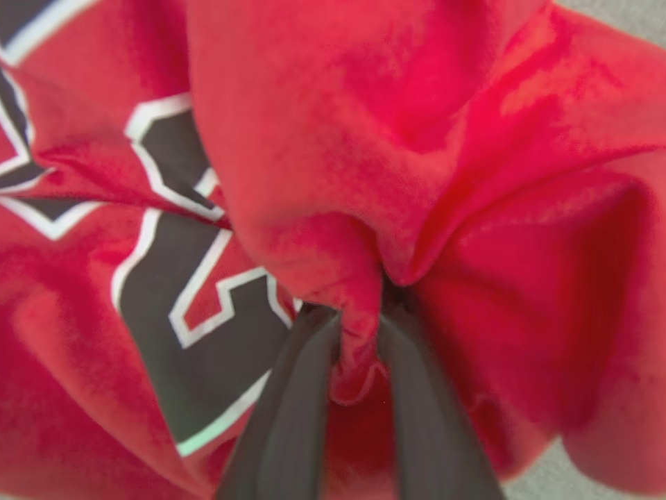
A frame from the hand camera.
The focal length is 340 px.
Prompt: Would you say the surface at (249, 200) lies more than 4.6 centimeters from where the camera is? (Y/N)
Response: Y

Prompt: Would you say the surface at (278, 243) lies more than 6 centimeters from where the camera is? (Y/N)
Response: Y

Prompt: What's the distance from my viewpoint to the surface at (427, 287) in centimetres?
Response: Maybe 9.2 centimeters.

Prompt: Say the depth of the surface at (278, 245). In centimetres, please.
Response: The depth is 8.2 centimeters.

